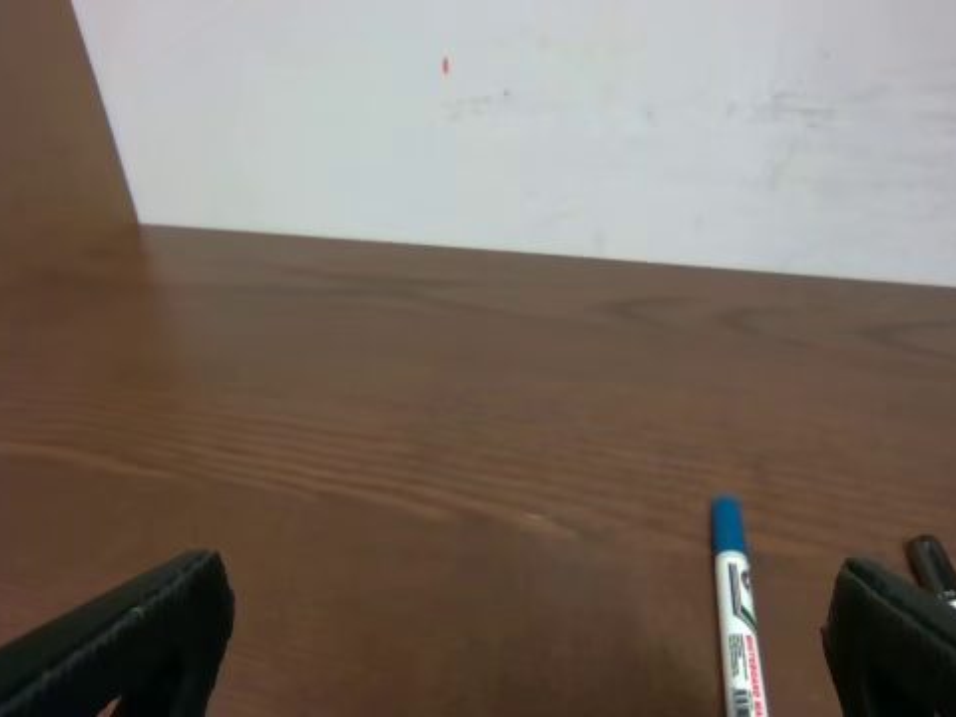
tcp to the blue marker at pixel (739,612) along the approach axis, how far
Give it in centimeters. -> That'd be 12.4 centimeters.
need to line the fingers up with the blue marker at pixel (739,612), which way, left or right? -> Easy: right.
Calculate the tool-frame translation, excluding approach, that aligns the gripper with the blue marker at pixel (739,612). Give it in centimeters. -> Move 9.0 centimeters right and 14.0 centimeters down.
